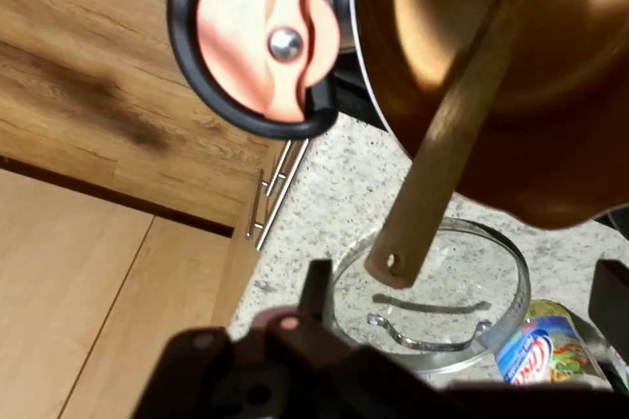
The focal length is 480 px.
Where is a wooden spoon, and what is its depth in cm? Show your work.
Location: (448, 134)
Edges: (429, 125), (473, 145)
Span in the image = sqrt((473 - 429)^2 + (145 - 125)^2) = 48 px
Real span ≈ 2.3 cm
Depth = focal length * real span / span in the image = 480 * 2.3 / 48 = 23.0 cm
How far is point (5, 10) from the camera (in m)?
1.118
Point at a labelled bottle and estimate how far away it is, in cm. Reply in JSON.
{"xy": [537, 356], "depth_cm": 51.7}
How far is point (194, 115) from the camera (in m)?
1.297
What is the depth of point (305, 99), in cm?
19.5
